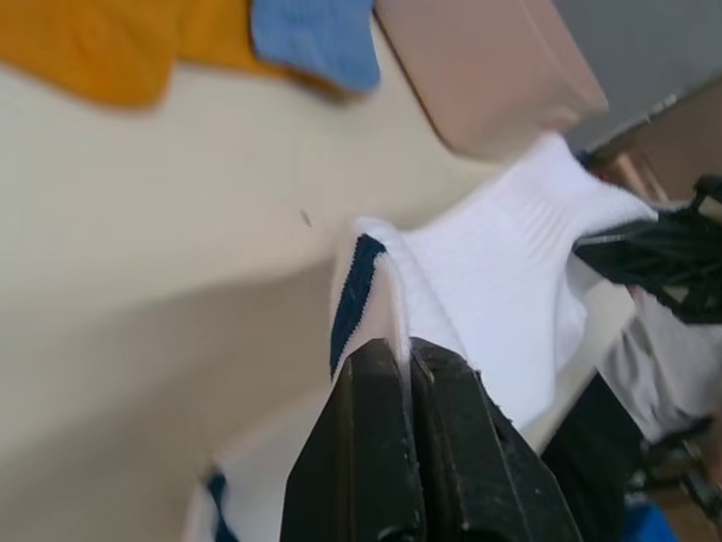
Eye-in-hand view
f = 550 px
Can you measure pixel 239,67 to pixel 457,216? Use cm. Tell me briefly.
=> Around 15.3 centimeters, point to point.
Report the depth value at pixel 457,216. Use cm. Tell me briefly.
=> The depth is 17.5 centimeters.
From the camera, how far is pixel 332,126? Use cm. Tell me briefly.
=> Estimated at 31.6 centimeters.
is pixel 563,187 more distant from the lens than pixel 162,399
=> Yep
